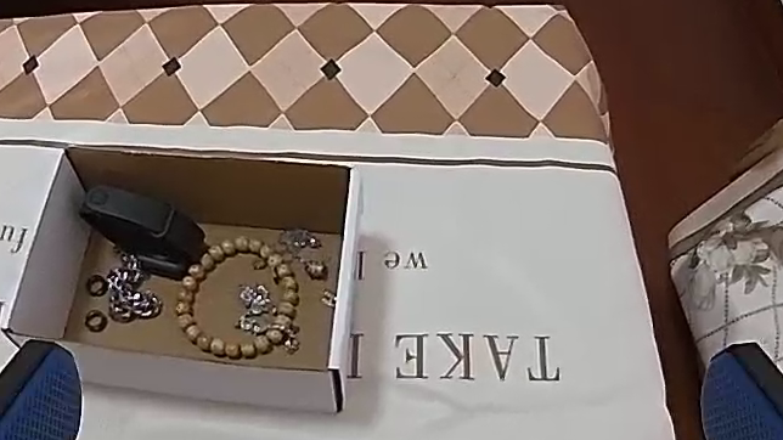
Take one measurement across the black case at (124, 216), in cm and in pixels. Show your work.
Physical size ≈ 7.8 cm
Edge pixels: (85, 190), (195, 263)
Size in the image = √((195 − 85)² + (263 − 190)²) = 132 px
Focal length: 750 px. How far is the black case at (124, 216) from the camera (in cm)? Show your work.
Distance from the camera = focal length × physical size ÷ size in the image = 750 × 7.8 ÷ 132 = 44.3 cm
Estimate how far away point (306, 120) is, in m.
0.520
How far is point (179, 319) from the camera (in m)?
0.421
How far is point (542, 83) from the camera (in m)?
0.548
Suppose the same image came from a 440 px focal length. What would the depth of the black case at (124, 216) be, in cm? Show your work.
Distance from the camera = focal length × physical size ÷ size in the image = 440 × 7.8 ÷ 132 = 26.0 cm
